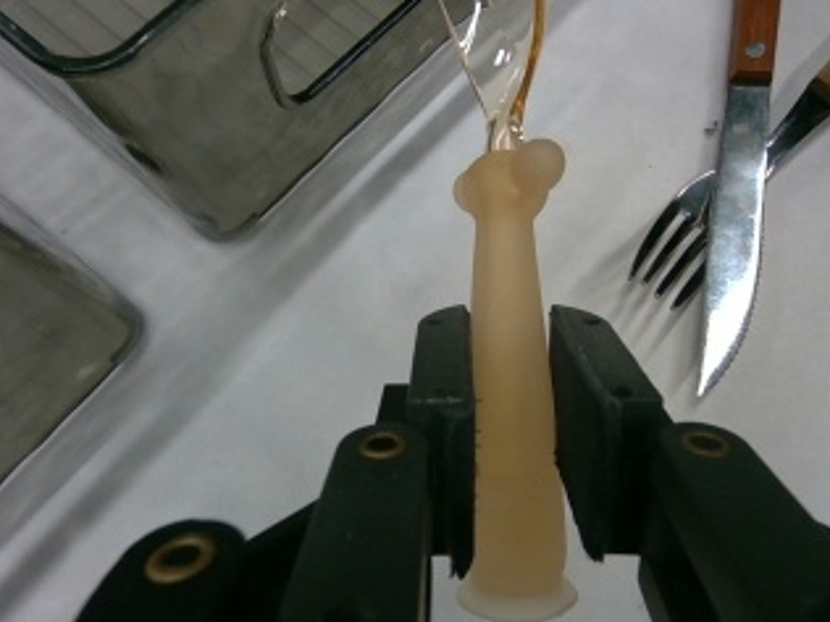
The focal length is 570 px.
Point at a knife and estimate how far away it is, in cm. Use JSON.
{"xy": [742, 158], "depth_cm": 18.2}
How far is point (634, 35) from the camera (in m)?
0.200
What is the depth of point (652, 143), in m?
0.188
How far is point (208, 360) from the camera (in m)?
0.158
